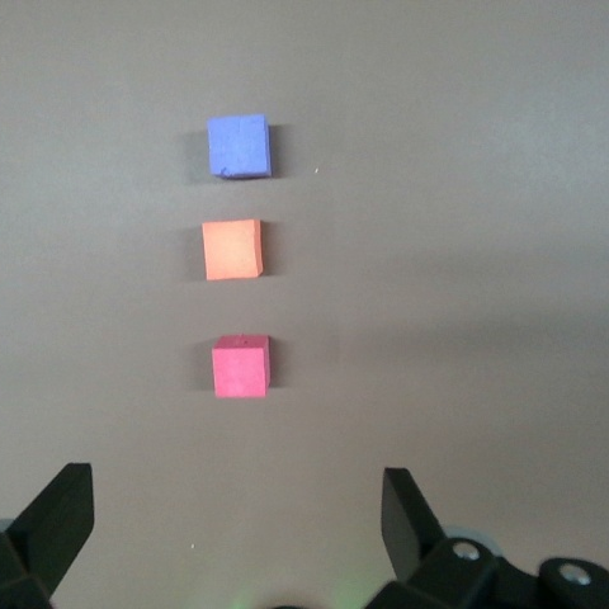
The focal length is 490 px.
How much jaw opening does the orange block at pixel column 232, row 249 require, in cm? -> roughly 6.3 centimeters
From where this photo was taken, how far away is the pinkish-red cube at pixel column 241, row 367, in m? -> 0.569 meters from the camera.
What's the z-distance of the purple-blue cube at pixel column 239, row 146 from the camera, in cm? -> Looks like 52.2 centimeters.
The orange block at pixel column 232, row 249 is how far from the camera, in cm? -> It's about 54.1 centimeters away.
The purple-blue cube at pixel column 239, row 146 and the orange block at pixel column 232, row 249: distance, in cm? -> About 10.9 centimeters, straight-line.
